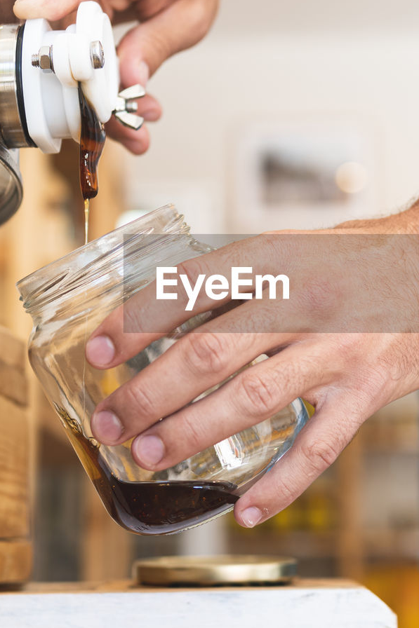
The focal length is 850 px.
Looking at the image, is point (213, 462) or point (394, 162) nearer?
point (213, 462)

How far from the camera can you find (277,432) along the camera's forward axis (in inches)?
17.3

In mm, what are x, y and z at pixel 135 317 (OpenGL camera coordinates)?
(-33, -1, -386)

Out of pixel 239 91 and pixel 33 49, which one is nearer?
pixel 33 49

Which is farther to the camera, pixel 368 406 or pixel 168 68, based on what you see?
pixel 168 68

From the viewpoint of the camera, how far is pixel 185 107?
366 centimetres

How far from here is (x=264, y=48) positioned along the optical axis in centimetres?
371

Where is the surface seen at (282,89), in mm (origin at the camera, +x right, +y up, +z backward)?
(319, 984, -3690)

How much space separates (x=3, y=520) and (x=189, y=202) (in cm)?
304

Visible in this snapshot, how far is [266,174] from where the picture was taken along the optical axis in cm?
358

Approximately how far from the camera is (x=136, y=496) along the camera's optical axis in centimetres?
42

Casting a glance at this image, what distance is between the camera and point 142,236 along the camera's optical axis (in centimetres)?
43

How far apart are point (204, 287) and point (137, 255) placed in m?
0.05

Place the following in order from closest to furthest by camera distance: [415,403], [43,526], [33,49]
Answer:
[33,49] < [43,526] < [415,403]

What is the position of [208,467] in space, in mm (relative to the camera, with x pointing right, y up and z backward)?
(-1, -75, -416)

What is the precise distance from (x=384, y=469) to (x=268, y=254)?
334cm

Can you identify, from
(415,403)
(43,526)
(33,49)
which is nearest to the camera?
(33,49)

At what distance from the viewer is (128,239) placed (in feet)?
1.40

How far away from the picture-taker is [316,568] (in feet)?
11.4

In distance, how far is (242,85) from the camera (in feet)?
12.1

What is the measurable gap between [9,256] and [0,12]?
2.89ft

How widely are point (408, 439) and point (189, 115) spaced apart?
163 centimetres

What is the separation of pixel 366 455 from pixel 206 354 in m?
3.32
